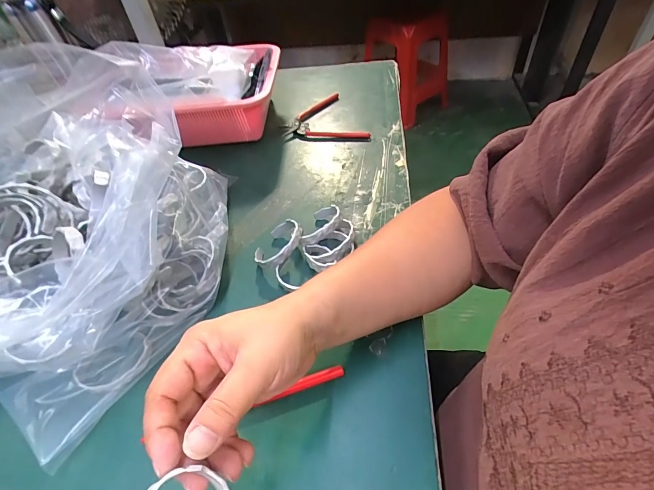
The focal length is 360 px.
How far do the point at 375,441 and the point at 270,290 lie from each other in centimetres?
17.2

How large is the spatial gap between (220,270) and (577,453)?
1.005 ft

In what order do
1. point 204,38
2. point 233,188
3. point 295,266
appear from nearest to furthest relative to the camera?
point 295,266 → point 233,188 → point 204,38

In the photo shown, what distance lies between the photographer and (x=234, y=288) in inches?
14.93

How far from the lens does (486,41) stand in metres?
2.190

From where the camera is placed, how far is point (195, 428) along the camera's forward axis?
0.189 m

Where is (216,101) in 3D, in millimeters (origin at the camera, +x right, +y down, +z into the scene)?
(-150, -194, 486)

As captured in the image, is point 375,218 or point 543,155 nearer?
point 543,155

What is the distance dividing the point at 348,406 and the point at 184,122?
1.433ft

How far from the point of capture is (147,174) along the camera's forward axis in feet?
1.021

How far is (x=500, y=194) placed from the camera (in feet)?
0.881

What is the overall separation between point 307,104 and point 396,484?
0.590m

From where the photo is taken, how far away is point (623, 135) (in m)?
0.180

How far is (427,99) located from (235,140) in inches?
65.79

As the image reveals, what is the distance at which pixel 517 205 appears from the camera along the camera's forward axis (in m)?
0.245

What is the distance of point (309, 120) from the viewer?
0.582 m

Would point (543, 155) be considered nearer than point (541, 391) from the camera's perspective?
No

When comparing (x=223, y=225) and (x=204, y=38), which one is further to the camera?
(x=204, y=38)

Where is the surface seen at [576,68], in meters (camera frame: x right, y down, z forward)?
(1.037, -0.736, 1.489)

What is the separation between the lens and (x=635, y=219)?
17.0 cm

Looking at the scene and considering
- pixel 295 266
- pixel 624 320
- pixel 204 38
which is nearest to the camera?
pixel 624 320

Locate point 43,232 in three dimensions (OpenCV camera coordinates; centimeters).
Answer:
(-23.4, -1.0, 29.7)

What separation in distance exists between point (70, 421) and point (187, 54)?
18.70 inches
